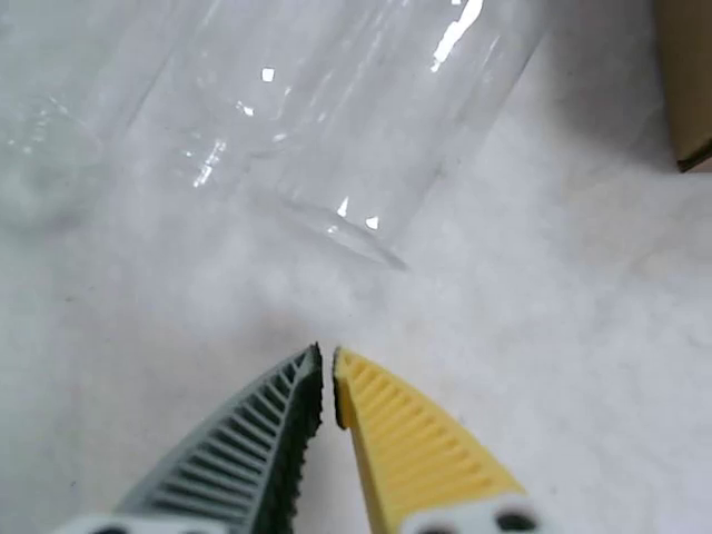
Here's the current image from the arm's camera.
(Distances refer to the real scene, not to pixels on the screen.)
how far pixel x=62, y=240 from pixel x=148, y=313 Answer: Roughly 38 mm in a straight line.
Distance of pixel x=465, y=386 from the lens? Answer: Close to 141 mm.
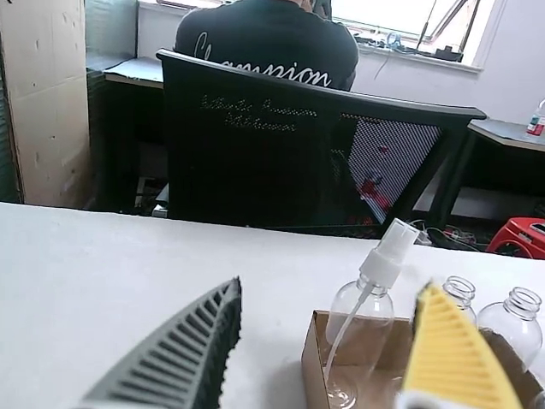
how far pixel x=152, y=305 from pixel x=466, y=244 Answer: Roughly 2018 mm in a straight line.
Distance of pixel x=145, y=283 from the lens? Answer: Close to 378 mm.
